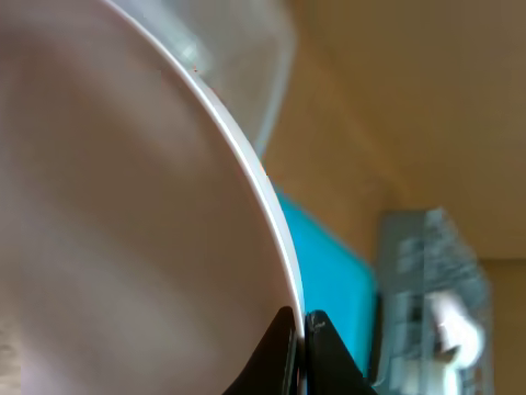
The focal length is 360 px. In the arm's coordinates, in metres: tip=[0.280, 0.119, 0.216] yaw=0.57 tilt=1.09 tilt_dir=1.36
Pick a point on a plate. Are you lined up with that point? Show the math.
Plate: pixel (105, 221)
Where the gripper would land if lowered vertically: (247, 319)
Error right in the image ≈ -0.027 m
Error up in the image ≈ 0.029 m
Image right, in the arm's axes = (cos(yaw), sin(yaw)) = (cos(0.57), sin(0.57)) = (0.842, 0.540)
Image up, in the arm's axes = (-sin(yaw), cos(yaw)) = (-0.540, 0.842)
Move = error right · image right + error up · image up = -0.027 · (0.842, 0.540) + 0.029 · (-0.540, 0.842) = (-0.038, 0.010) m
Target = tip + move = (0.280, 0.119) + (-0.038, 0.010) = (0.242, 0.129) m
Length of the move = √((-0.038)² + 0.010²) = 0.039 m
Lined up (within 0.02 m)? 0.039 ≥ 0.02, so no
